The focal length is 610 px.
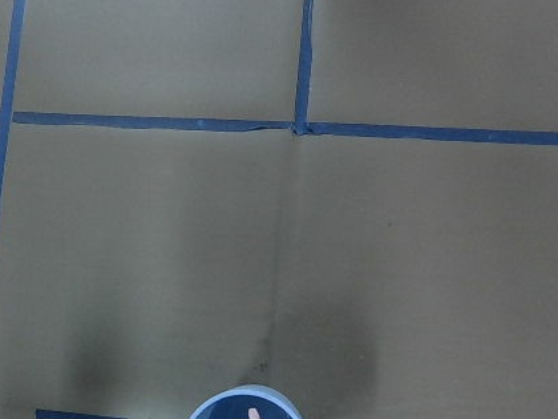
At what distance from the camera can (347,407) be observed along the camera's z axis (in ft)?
1.474

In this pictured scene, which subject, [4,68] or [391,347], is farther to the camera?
[4,68]

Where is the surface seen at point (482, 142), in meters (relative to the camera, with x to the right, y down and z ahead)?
(0.153, -0.050, 0.476)

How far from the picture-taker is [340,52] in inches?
19.45

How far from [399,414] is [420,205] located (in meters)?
0.154

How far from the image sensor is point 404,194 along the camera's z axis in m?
0.473

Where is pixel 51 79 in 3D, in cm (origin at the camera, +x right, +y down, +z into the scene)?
(-19.0, -10.9, 50.5)

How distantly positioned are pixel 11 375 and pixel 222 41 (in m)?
0.316

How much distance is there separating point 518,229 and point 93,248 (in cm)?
32.4

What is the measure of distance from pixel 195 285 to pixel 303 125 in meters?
0.150

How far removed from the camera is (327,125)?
485 mm

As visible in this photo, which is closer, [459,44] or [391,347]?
[391,347]

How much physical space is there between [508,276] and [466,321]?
0.146 feet

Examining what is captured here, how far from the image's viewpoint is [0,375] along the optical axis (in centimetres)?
46.8

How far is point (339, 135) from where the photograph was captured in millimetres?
483

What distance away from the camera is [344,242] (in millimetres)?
469

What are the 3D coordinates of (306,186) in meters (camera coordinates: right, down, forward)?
(0.021, -0.017, 0.478)

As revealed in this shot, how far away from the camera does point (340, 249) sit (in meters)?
0.468

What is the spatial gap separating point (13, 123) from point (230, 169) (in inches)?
7.40

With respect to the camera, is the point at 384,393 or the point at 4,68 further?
the point at 4,68

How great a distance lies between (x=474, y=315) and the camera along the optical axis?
1.494 feet
